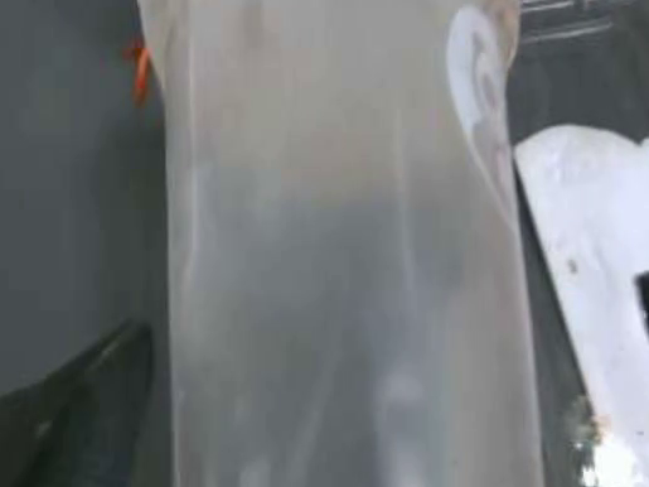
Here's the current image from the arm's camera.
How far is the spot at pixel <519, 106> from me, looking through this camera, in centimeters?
Approx. 21 cm

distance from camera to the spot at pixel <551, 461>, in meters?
Approx. 0.15 m

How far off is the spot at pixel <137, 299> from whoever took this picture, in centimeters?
Approx. 18 cm

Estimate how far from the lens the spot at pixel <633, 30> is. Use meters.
Approx. 0.22 m

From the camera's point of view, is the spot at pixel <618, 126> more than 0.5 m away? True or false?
False

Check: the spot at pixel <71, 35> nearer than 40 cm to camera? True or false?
True

